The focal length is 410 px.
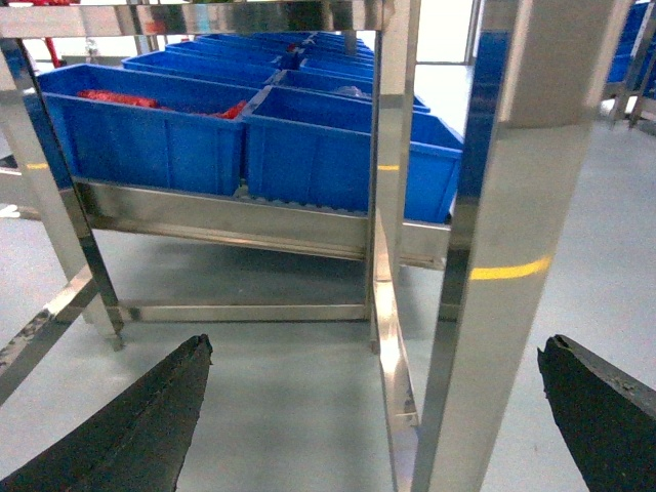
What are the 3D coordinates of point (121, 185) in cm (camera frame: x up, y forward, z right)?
(14.2, 83.2, -43.4)

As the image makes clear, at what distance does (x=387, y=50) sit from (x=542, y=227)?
17.90 inches

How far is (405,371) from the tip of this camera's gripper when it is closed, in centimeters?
53.0

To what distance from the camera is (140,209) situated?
2.782 ft

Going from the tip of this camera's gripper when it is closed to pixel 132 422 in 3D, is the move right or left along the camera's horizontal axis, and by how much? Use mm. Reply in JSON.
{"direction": "left", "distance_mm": 45}

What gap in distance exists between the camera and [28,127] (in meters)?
0.650

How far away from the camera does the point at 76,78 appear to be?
0.989 meters

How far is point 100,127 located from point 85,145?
0.056m

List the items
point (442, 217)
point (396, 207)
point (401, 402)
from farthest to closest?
point (442, 217) > point (396, 207) > point (401, 402)

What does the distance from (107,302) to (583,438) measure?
91.2 centimetres

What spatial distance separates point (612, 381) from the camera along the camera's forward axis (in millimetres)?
78

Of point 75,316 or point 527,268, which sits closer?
point 527,268

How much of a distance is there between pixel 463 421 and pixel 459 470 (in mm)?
53

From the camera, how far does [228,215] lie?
2.801 ft

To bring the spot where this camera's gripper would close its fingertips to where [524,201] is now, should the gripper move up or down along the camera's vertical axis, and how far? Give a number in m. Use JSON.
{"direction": "up", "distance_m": 0.046}

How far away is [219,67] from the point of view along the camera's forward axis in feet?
4.672

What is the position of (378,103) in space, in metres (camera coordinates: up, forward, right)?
(0.226, 0.607, 0.066)

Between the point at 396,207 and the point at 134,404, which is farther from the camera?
the point at 396,207

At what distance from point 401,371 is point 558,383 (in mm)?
530

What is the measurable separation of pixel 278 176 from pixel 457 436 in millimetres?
695

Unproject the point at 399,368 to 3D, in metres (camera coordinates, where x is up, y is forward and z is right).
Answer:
(-0.168, 0.604, 0.096)

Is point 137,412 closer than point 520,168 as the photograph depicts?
Yes

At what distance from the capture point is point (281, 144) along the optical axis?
824 mm

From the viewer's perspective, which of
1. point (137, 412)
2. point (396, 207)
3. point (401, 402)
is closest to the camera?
point (137, 412)

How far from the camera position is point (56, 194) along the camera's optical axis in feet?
2.333

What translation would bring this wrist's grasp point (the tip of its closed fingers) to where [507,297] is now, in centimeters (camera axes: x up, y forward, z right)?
(0.1, 10.2, 7.7)

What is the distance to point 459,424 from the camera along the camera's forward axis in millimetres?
256
